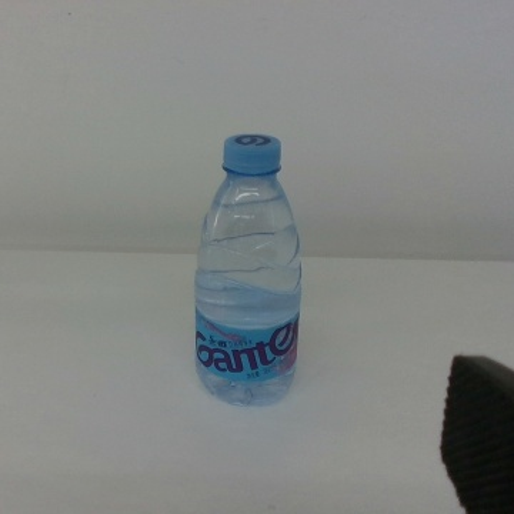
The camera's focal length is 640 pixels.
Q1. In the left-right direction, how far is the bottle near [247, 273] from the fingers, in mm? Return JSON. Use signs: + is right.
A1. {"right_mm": 29}

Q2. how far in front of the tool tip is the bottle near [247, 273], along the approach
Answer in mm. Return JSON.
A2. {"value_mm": 225}

